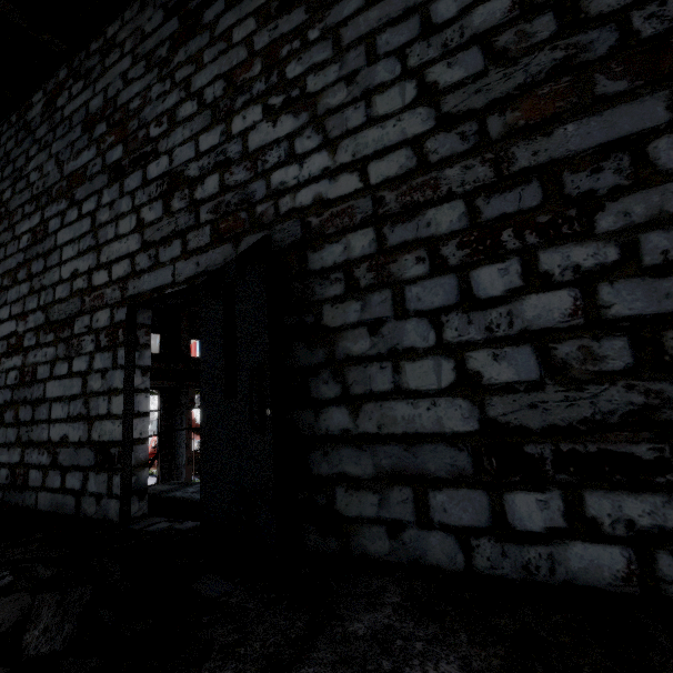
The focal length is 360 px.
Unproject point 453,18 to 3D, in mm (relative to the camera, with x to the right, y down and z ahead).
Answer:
(807, -2191, 2453)

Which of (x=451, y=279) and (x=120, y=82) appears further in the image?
(x=120, y=82)

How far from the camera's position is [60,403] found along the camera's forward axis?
13.6 ft

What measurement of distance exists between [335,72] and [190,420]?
52.7 ft

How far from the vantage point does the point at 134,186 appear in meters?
4.00

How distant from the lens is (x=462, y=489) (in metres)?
2.06

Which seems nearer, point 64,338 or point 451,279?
point 451,279

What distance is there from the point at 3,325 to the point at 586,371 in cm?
698

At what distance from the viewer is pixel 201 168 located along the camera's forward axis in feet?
11.5

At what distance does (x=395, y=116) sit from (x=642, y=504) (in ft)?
8.95

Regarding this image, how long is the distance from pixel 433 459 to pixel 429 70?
2.62 m

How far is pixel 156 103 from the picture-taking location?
4010 millimetres

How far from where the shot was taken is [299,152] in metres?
2.94

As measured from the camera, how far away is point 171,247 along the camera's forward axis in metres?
3.56

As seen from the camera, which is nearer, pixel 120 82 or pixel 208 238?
pixel 208 238

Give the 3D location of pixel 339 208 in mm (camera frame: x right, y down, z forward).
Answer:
(21, -973, 2691)

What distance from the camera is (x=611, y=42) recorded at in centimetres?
200

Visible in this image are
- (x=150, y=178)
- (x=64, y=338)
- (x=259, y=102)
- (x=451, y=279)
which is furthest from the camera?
(x=64, y=338)

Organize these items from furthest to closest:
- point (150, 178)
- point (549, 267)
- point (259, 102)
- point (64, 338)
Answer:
1. point (64, 338)
2. point (150, 178)
3. point (259, 102)
4. point (549, 267)

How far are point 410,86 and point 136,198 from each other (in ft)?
10.3

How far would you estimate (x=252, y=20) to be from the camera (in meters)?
3.42

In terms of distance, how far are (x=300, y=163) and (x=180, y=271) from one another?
5.09 ft

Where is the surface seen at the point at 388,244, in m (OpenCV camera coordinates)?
(0.36, -0.64, 2.47)
